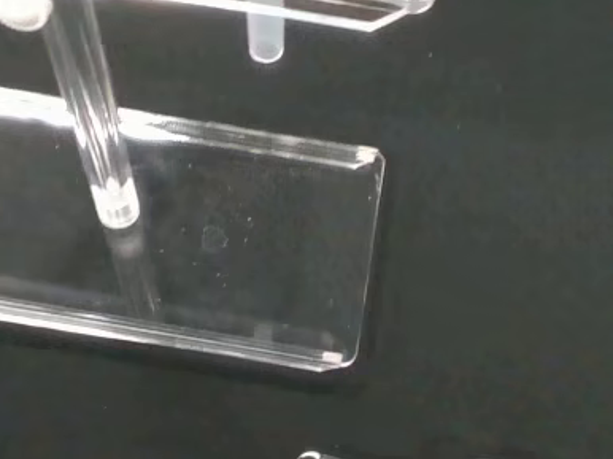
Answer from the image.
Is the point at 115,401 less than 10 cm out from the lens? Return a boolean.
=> False
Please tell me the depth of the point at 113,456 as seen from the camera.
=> 33.7 cm
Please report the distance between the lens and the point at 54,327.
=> 35.8 cm
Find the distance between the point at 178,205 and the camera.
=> 38.5 cm
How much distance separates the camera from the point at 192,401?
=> 34.8 cm
